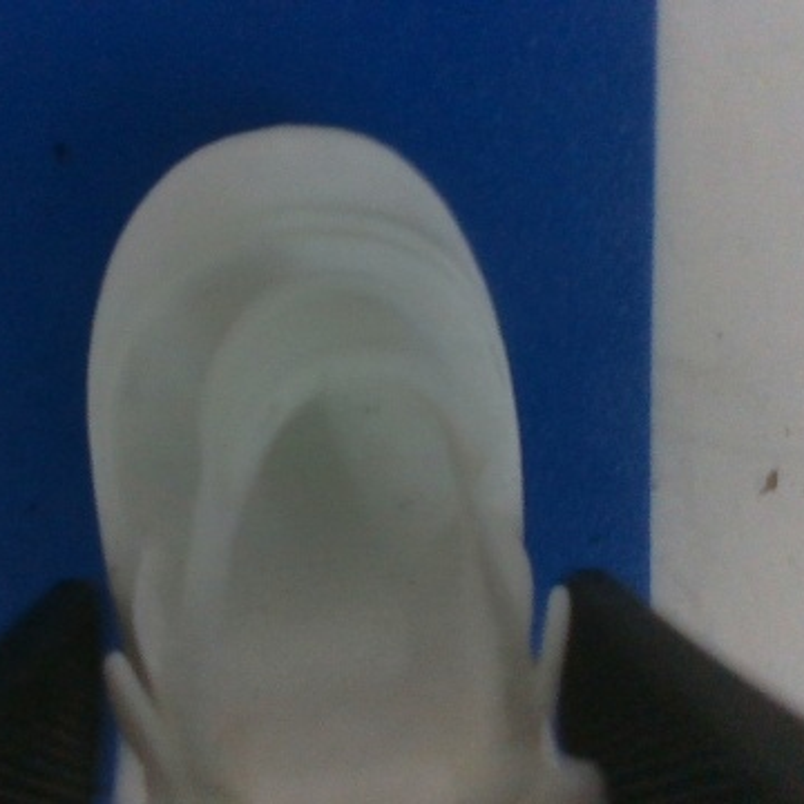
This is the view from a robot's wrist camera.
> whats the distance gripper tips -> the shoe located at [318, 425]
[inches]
Something like 1.0 in.
